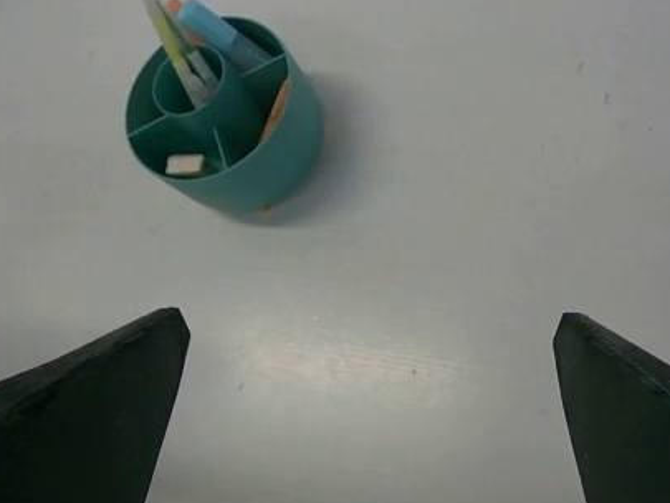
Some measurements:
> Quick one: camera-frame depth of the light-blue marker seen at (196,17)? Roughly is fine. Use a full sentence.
Along the camera's viewing axis, the light-blue marker seen at (196,17) is 50 cm out.
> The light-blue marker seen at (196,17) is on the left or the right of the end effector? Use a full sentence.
The side of the gripper that the light-blue marker seen at (196,17) is on is the left.
